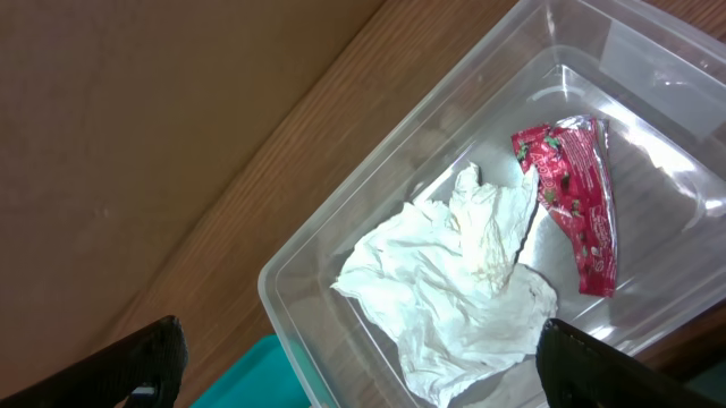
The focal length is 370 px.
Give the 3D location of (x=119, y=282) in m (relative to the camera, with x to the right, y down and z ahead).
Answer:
(-0.348, 0.117, 0.529)

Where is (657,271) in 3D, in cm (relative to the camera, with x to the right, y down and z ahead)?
(21.0, 4.9, 25.7)

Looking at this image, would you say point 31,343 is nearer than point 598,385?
No

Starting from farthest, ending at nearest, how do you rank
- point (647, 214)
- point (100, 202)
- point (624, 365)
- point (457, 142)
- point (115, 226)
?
1. point (115, 226)
2. point (100, 202)
3. point (457, 142)
4. point (647, 214)
5. point (624, 365)

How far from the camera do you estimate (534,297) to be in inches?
11.01

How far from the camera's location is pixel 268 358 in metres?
0.422

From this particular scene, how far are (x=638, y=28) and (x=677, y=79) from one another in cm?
3.9

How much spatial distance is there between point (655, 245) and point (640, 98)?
4.13 inches

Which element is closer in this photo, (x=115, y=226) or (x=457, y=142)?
(x=457, y=142)

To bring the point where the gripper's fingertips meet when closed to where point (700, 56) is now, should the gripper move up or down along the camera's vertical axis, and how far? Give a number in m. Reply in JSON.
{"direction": "up", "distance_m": 0.110}

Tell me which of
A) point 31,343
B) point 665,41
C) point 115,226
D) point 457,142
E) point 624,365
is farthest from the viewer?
point 31,343

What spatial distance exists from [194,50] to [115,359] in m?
0.328

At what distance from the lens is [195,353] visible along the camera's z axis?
491mm

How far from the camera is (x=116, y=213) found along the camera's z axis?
0.428 meters

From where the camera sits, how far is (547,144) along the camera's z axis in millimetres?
286

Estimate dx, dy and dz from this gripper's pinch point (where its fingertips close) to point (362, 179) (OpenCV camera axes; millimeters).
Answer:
(2, -52, 186)

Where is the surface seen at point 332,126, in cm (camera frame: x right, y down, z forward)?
(-3.1, -8.7, 42.3)

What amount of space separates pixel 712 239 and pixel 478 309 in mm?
164

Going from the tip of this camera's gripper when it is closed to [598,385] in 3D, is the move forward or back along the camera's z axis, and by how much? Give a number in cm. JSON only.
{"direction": "back", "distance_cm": 2.3}

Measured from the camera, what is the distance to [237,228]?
0.480 m

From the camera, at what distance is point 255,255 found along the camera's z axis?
1.506 ft

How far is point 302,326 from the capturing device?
1.040 ft

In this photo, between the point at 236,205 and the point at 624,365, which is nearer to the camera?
the point at 624,365

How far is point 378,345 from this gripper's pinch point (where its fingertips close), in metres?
0.280

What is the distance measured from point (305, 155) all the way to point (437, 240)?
19.3 centimetres

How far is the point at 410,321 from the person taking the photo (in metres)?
0.328

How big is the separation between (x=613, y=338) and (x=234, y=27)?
1.318 feet
